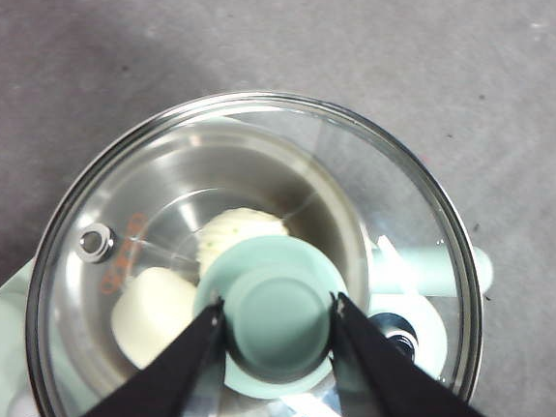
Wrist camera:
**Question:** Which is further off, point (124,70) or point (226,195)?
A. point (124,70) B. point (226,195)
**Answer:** A

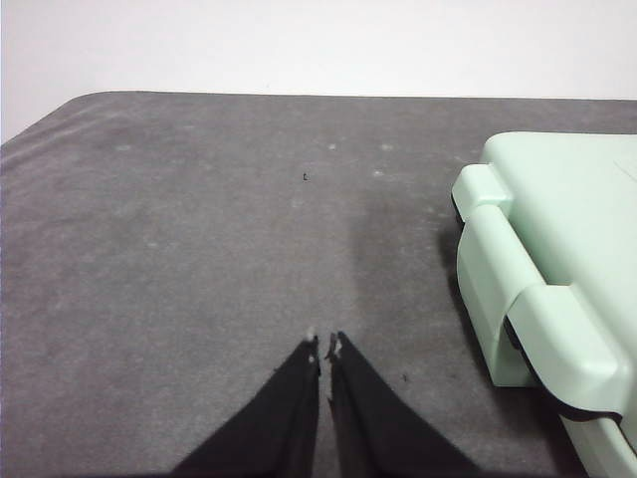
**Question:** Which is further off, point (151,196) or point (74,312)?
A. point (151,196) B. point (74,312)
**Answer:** A

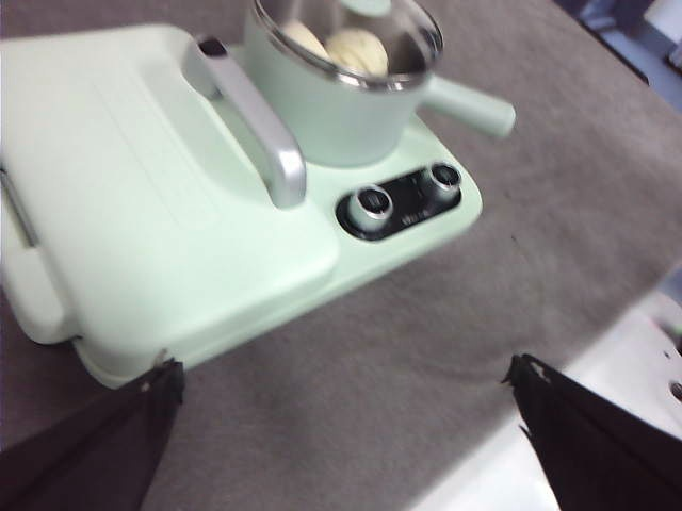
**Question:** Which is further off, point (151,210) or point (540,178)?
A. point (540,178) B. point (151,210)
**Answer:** A

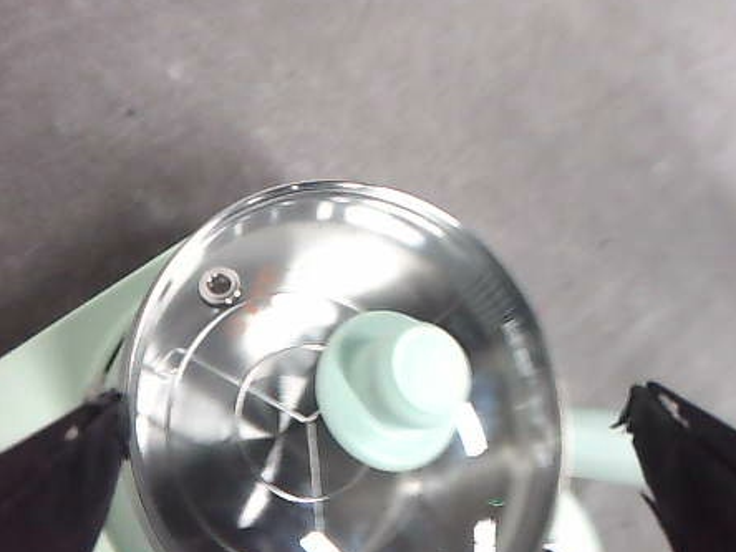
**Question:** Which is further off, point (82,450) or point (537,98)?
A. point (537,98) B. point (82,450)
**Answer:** A

